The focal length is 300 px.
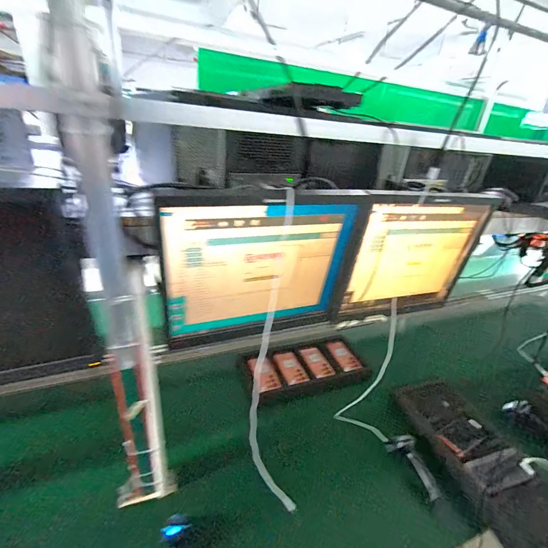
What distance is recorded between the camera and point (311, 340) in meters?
1.219

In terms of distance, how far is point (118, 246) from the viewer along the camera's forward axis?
459mm

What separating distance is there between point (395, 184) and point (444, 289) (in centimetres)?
30.8

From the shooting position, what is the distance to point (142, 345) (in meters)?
0.552

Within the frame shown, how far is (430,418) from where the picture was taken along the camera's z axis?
959 millimetres

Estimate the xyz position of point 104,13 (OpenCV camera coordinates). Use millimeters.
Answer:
(-497, -764, 888)

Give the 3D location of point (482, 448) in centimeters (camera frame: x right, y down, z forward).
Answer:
(59.3, 49.7, 84.7)

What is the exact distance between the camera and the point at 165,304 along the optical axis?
1.732ft

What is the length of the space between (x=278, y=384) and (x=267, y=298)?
1.937ft

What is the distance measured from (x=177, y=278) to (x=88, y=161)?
0.676 feet

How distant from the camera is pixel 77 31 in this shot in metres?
0.325

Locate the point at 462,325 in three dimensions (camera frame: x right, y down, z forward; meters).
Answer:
(0.916, 0.250, 1.452)

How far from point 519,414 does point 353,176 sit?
100.9 cm

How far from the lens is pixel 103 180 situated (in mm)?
413

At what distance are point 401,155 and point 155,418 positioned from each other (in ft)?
2.640

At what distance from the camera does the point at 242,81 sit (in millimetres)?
1205

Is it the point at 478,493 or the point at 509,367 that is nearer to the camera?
the point at 478,493

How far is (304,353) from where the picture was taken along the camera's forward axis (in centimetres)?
121.1

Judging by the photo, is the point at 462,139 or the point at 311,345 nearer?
the point at 462,139

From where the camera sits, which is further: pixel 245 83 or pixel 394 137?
pixel 245 83

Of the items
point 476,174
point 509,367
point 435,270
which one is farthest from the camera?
point 509,367

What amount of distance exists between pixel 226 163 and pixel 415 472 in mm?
929

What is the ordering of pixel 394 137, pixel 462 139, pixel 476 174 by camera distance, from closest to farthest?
pixel 394 137 < pixel 462 139 < pixel 476 174
